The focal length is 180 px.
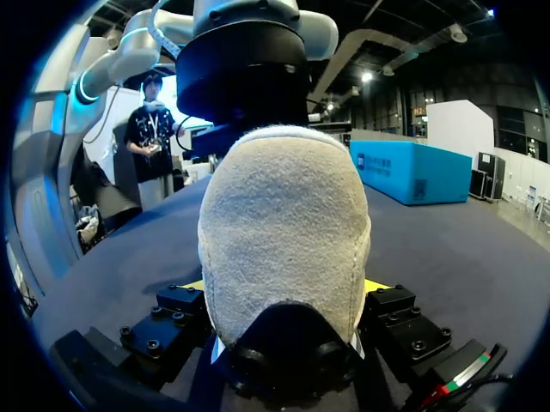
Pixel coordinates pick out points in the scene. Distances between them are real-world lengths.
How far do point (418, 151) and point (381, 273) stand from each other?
0.300 m

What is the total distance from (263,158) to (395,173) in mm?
416

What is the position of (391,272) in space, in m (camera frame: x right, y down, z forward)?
(0.108, 0.064, 0.157)

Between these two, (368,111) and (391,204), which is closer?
(391,204)

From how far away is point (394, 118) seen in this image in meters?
4.720

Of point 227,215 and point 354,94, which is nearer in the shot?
point 227,215

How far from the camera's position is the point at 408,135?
15.459 feet

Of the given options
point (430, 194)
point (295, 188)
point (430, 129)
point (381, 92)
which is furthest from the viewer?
point (381, 92)

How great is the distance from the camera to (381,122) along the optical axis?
5.208m

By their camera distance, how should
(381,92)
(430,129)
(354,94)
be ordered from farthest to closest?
(354,94) > (381,92) > (430,129)

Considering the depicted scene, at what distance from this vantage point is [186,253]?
204 millimetres

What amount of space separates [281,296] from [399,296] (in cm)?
6.0

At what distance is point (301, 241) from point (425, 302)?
0.485ft

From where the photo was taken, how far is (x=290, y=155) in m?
0.059

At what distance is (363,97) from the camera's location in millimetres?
5484

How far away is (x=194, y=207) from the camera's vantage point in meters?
0.383

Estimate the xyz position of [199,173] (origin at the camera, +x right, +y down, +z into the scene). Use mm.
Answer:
(-2094, -896, 3930)

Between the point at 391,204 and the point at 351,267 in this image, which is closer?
the point at 351,267

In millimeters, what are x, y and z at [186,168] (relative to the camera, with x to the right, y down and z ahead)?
(-2465, -1037, 3847)

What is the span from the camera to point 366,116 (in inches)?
224.04

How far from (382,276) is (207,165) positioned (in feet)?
14.480

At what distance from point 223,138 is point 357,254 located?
113mm

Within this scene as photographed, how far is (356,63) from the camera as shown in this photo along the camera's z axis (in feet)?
12.666
